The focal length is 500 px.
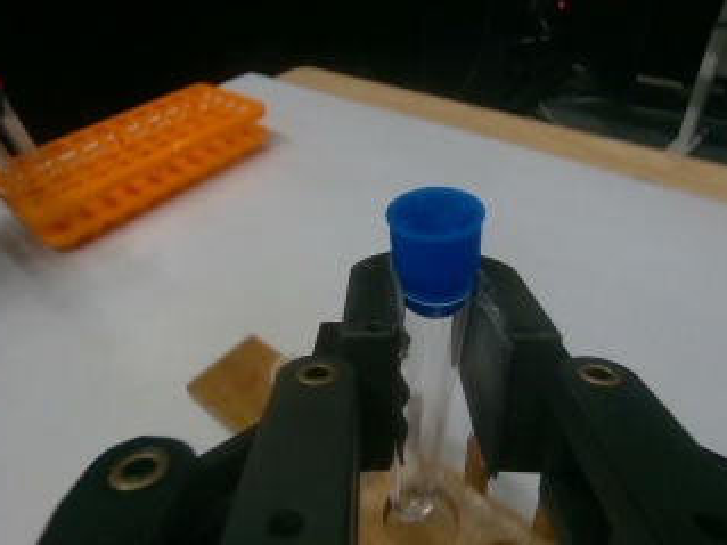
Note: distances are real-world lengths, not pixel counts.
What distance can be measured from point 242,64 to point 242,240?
3.871ft

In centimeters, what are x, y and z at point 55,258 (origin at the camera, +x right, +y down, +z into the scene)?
(-26.1, -1.2, 42.6)

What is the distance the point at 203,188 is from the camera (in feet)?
1.605

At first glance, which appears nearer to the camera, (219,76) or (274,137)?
(274,137)

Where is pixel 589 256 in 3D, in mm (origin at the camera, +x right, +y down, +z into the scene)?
(165, -12, 355)

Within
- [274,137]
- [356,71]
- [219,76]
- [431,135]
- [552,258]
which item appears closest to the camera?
[552,258]

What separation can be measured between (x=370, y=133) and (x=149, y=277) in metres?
0.277

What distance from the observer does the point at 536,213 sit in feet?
1.314

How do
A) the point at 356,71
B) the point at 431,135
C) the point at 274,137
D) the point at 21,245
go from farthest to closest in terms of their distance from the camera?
the point at 356,71
the point at 274,137
the point at 431,135
the point at 21,245

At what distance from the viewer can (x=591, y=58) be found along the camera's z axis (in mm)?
1859

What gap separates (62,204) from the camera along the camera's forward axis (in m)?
0.404

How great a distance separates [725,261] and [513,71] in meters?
1.569

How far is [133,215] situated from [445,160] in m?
0.298

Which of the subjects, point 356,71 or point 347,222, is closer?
point 347,222

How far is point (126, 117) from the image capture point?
1.707ft

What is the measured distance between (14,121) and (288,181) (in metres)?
0.244

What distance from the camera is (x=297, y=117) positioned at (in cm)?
59.1

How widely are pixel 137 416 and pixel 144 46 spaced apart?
1.128 m

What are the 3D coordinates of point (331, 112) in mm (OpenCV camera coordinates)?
(-38, -191, 592)

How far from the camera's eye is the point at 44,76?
3.295 feet

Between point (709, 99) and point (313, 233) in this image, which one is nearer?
point (313, 233)

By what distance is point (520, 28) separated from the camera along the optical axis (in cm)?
170.5

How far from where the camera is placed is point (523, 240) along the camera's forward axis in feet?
1.235
